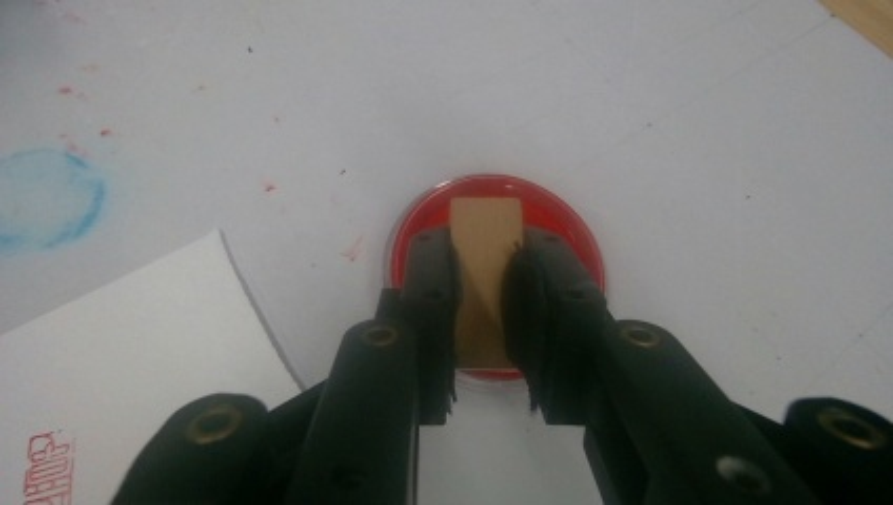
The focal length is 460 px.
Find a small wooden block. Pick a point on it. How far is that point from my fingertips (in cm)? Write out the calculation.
Where the fingertips would meet: at (481, 278), depth ~ 11.2 cm
Small wooden block: at (485, 217), depth ~ 10.4 cm
Forward = object depth - fingertip depth = 10.4 - 11.2 = -0.8 cm
Right of the fingertips ~ 0.0 cm
Down from the fingertips ~ -1.4 cm
Distance = sqrt(forward**2 + right**2 + down**2) = sqrt((-0.8)**2 + 0.0**2 + (-1.4)**2) = 1.6 cm
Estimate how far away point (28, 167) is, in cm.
17.5
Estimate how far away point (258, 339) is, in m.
0.156
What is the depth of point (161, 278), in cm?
16.2
